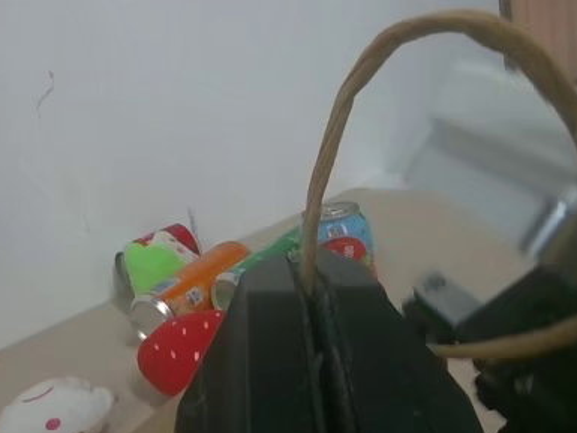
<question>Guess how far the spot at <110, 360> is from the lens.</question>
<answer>I'd estimate 54.4 centimetres.</answer>
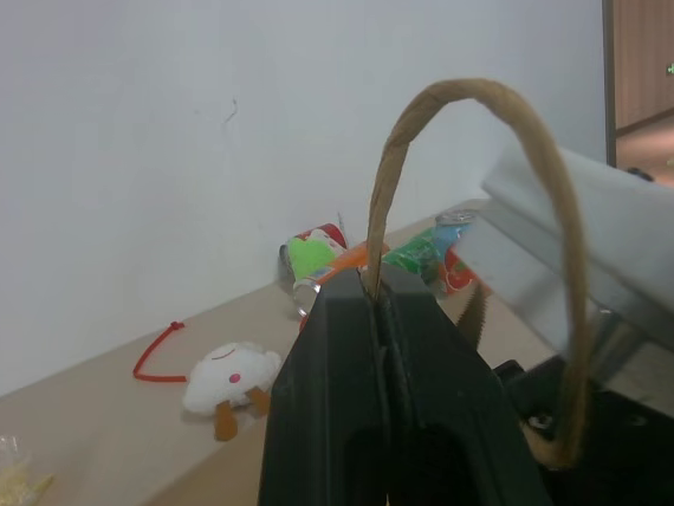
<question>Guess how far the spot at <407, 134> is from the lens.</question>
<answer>I'd estimate 7.9 centimetres.</answer>
